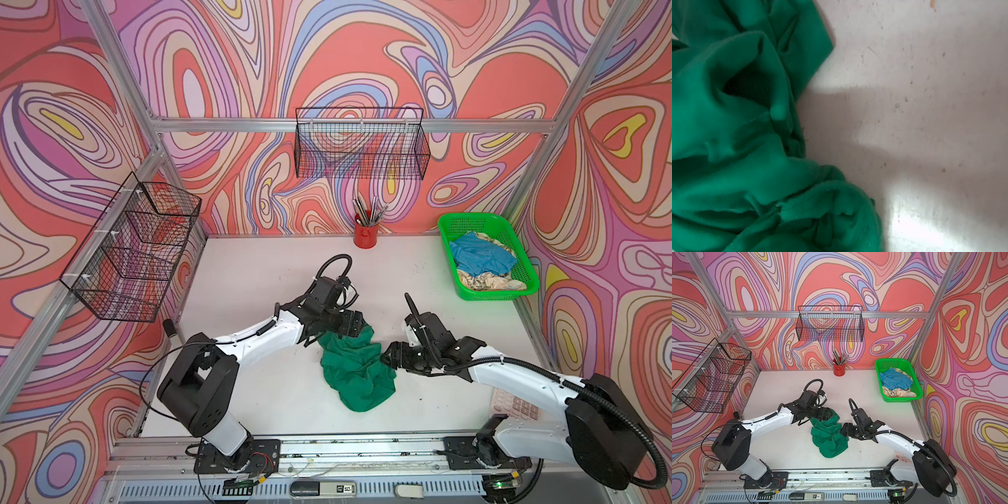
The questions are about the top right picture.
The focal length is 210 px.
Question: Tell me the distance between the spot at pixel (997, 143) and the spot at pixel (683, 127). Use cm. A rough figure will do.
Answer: Around 17 cm, point to point.

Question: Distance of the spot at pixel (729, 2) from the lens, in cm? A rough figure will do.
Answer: The camera is 15 cm from the spot at pixel (729, 2).

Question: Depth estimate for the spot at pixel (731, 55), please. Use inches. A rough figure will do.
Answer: Roughly 4 in.

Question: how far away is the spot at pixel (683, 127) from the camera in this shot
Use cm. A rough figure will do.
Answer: The camera is 11 cm from the spot at pixel (683, 127).

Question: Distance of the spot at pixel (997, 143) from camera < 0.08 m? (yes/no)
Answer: No

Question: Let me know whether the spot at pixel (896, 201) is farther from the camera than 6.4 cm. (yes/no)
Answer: Yes

